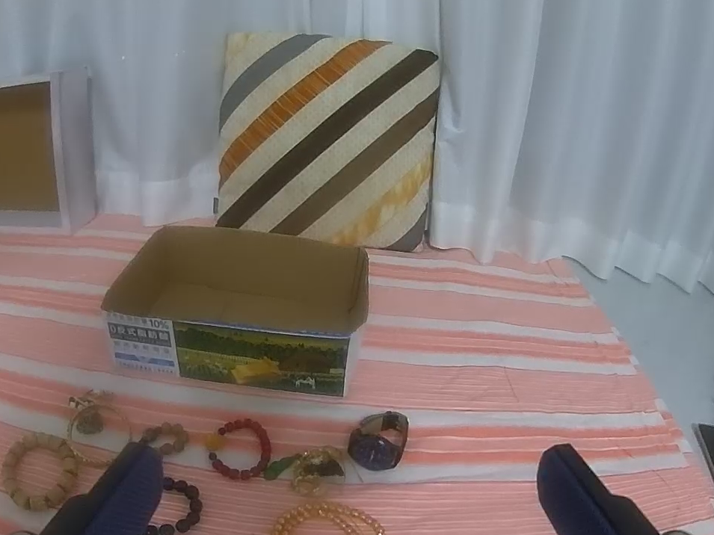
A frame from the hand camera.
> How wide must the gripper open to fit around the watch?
0.052m
